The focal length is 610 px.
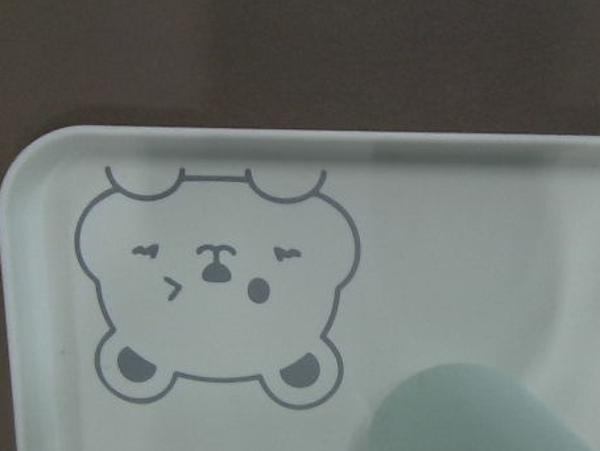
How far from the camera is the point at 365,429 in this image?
22.7cm

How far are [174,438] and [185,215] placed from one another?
0.284ft

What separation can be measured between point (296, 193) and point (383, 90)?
46mm

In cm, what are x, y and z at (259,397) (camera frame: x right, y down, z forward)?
(-1.5, 6.5, 22.8)

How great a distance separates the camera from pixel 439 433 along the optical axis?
0.169 m

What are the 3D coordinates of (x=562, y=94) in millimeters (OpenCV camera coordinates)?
(88, -44, 204)

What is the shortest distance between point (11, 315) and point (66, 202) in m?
0.045

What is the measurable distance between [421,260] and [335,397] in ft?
0.200

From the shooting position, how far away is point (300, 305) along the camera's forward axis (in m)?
0.221

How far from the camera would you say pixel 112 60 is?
21.4cm

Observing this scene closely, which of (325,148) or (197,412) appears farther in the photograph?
(197,412)

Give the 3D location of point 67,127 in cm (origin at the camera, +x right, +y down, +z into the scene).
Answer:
(-8.2, -3.5, 21.9)

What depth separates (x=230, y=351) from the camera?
0.226m

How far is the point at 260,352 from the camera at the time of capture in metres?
0.225

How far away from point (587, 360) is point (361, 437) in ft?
0.286

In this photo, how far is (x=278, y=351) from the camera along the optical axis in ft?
0.736

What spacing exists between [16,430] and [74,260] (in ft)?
0.222

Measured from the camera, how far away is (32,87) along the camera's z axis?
218 millimetres

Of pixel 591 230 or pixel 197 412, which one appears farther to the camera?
pixel 197 412

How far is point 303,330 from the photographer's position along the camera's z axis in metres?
0.222
